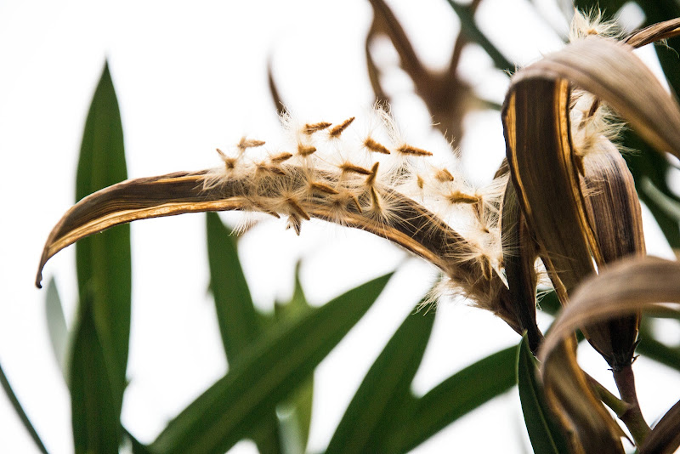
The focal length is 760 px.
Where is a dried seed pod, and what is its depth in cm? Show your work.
Location: (613, 241)
Edge pixels: (608, 141), (618, 369)
Size in pixels = sqrt((618 - 608)^2 + (369 - 141)^2) = 228 px
Actual size: about 4.4 cm
Distance = focal length * actual size / size in pixels = 760 * 4.4 / 228 = 14.7 cm
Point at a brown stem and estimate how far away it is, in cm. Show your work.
Location: (631, 400)
Edge pixels: (622, 367), (641, 445)
Size in pixels = sqrt((641 - 622)^2 + (445 - 367)^2) = 80 px
Actual size: about 1.5 cm
Distance = focal length * actual size / size in pixels = 760 * 1.5 / 80 = 14.2 cm
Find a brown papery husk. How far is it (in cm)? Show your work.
Location: (253, 196)
Edge pixels: (76, 203), (501, 281)
Size in pixels = sqrt((501 - 76)^2 + (281 - 203)^2) = 432 px
Actual size: about 8.4 cm
Distance = focal length * actual size / size in pixels = 760 * 8.4 / 432 = 14.8 cm
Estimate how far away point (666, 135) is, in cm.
10.5
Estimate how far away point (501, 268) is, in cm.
15.3
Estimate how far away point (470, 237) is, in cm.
15.1
